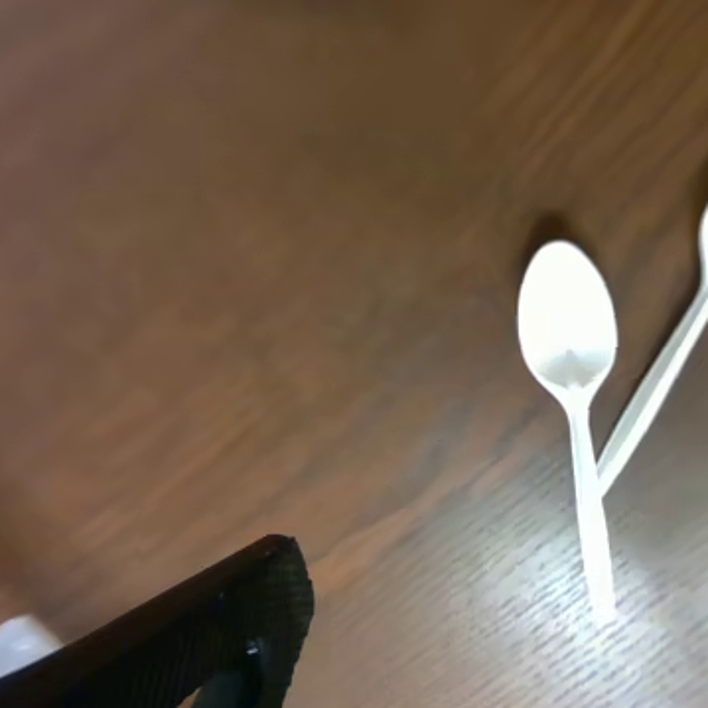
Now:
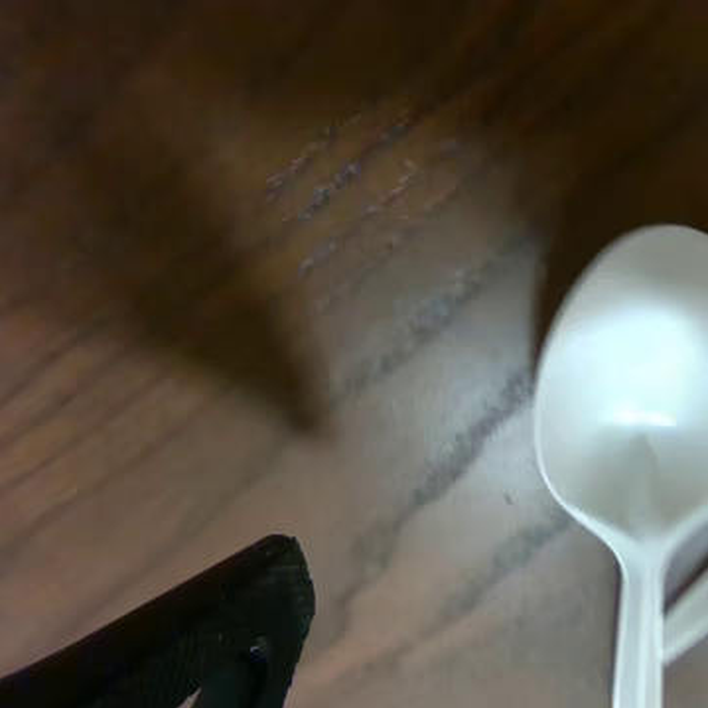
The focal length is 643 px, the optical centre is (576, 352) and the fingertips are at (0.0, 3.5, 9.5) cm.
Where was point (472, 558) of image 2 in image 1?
[502, 424]
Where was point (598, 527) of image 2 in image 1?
[554, 388]
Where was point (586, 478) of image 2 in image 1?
[546, 365]
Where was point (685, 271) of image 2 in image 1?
[572, 267]
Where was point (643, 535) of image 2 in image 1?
[574, 390]
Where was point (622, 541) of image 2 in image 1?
[565, 395]
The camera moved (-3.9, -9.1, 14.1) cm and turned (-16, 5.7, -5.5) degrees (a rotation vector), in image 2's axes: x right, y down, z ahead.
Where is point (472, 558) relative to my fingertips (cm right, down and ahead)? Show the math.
Match in image 1: (502, 424)
Lens distortion: small
With the camera's turn undone = (502, 424) rotated by (16, -5.7, 5.5) degrees = (437, 232)
Parallax in y = 232 - 558 = -326 px
Pixels from centre = 232 - 352 = -120 px
Depth = (focal length * move down - pixels from centre * move ahead) / parallax = (643 * (-9.1) - (-120) * 14.1) / (-326) = (-5851.3 - (-1692)) / (-326) = -4159.3 / (-326) = 12.8 cm
Right of the camera = (x - centre x) * depth / focal length = (472 - 576) * 12.8 / 643 = -2.1 cm
Down from the camera = (y - centre y) * depth / focal length = (558 - 352) * 12.8 / 643 = 4.1 cm
Offset = (right, down, depth) - fingertips = (-2.1, 4.1, 12.8) - (0.0, 3.5, 9.5) = (-2.1, 0.6, 3.3) cm
Between the fingers? no
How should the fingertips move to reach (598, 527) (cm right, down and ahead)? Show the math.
Match in image 1: (554, 388)
Lens distortion: small
With the camera's turn undone = (554, 388) rotated by (16, -5.7, 5.5) degrees = (493, 200)
Parallax in y = 200 - 527 = -327 px
Pixels from centre = 200 - 352 = -152 px
Depth = (focal length * move down - pixels from centre * move ahead) / parallax = (643 * (-9.1) - (-152) * 14.1) / (-327) = (-5851.3 - (-2143.2)) / (-327) = -3708.1 / (-327) = 11.3 cm
Right of the camera = (x - centre x) * depth / focal length = (598 - 576) * 11.3 / 643 = 0.4 cm
Down from the camera = (y - centre y) * depth / focal length = (527 - 352) * 11.3 / 643 = 3.1 cm
Offset = (right, down, depth) - fingertips = (0.4, 3.1, 11.3) - (0.0, 3.5, 9.5) = (0.4, -0.4, 1.8) cm
Between the fingers? no
